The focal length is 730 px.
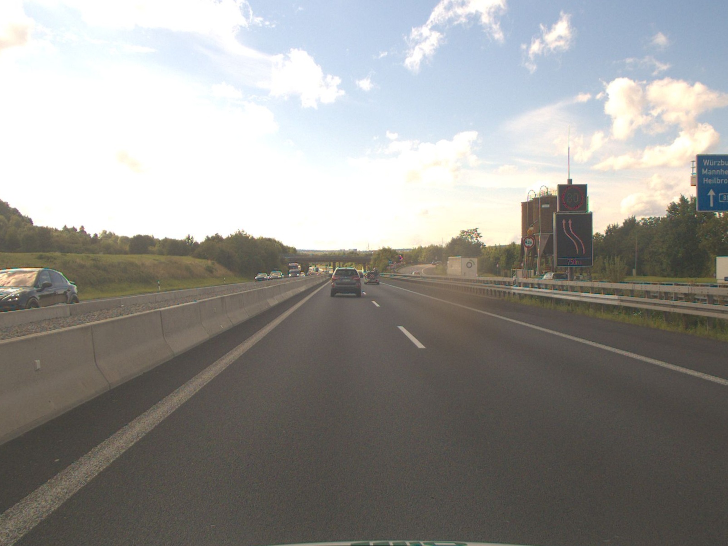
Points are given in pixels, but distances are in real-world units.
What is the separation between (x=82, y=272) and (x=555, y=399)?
65.0 meters

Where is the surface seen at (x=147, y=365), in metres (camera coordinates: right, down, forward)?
(-3.24, 1.32, 11.01)

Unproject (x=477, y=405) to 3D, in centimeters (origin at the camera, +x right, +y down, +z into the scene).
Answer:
(132, 146, 853)

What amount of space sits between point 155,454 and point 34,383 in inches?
76.5

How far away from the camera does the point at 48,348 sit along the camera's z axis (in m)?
7.82

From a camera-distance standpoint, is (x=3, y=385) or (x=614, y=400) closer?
(x=3, y=385)

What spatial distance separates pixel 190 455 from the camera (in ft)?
20.4

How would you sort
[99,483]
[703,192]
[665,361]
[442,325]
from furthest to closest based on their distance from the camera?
[703,192] → [442,325] → [665,361] → [99,483]

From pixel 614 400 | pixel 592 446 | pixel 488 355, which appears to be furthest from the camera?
pixel 488 355

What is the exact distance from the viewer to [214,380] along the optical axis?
1038 centimetres

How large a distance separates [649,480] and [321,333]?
13.1 m

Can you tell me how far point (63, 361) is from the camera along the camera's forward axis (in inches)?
323

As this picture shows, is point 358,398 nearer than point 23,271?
Yes

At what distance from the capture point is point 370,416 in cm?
778

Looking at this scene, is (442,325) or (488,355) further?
(442,325)

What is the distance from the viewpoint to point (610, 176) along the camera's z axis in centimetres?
3446

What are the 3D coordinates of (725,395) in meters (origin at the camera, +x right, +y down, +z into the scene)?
(4.56, 1.47, 9.24)

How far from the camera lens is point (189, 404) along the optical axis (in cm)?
861

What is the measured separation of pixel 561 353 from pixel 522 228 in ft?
110

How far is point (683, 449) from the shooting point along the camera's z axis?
6443mm

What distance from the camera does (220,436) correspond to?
691 centimetres

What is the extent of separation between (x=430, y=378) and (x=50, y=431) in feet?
17.6

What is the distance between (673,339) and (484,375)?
8.02 m
